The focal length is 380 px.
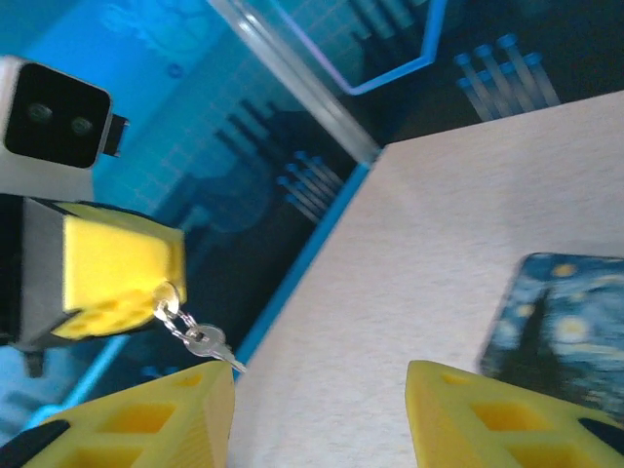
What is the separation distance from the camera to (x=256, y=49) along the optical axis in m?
0.78

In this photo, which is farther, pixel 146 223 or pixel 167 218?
pixel 167 218

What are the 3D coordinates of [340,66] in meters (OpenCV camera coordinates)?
(0.054, -0.339, 0.752)

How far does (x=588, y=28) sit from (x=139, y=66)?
0.69 meters

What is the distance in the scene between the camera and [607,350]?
264 mm

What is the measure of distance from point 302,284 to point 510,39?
0.53 meters

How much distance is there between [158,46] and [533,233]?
2.278ft

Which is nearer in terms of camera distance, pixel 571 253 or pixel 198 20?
pixel 571 253

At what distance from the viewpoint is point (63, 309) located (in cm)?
13.2

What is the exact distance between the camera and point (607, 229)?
1.293 feet

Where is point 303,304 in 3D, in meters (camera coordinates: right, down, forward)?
(-0.018, 0.125, 0.718)

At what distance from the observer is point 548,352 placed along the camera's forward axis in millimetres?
291

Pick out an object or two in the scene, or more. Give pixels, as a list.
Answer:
- key (212, 343)

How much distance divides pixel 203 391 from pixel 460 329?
42.8 centimetres

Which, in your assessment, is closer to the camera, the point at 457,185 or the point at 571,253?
the point at 571,253

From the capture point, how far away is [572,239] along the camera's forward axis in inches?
16.34

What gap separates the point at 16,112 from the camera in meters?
0.16

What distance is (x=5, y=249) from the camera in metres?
0.15
